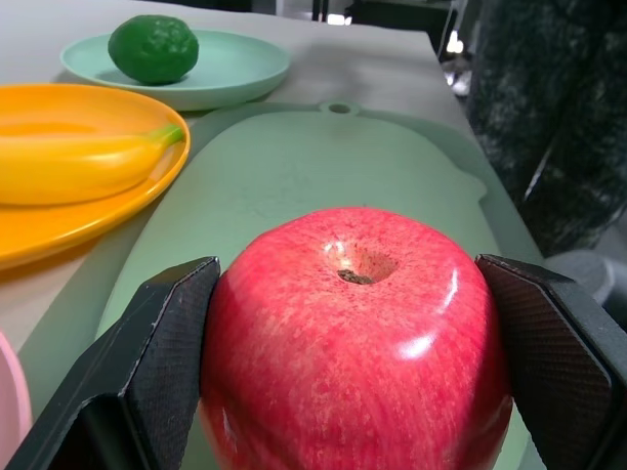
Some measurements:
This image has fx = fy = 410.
Input: Report the point-to-point distance between point (607, 137) and point (160, 372). Answer in millimetres. Answer in JSON.
Output: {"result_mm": 700}
Input: Tell me if point (607, 137) is beyond 800 mm from the camera. Answer in JSON.
Output: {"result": false}
Input: What is the true 3D distance from point (174, 347) to point (133, 55)? Answer in millimetres. Answer in JSON.
Output: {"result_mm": 319}
Input: From point (298, 424), how far is point (72, 159)? Answer in millimetres. Answer in JSON.
Output: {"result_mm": 188}
Input: Find the distance between point (133, 55) and the camera. Answer in millimetres. Answer in JSON.
Output: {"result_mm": 319}
Input: What's the depth of point (518, 104) in this frame? Answer in millimetres. Answer in JSON.
Output: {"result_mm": 665}
